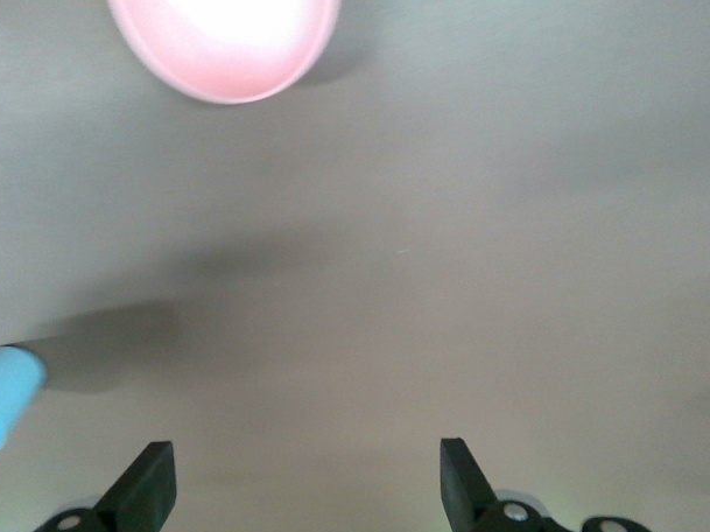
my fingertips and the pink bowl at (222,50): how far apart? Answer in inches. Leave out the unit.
10.8
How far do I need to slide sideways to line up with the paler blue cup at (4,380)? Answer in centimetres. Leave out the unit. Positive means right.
-30.4
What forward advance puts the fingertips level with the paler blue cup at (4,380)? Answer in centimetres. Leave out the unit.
25.5
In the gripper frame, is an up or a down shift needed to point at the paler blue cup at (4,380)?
down
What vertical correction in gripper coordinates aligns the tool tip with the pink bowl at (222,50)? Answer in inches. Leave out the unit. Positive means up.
7.9
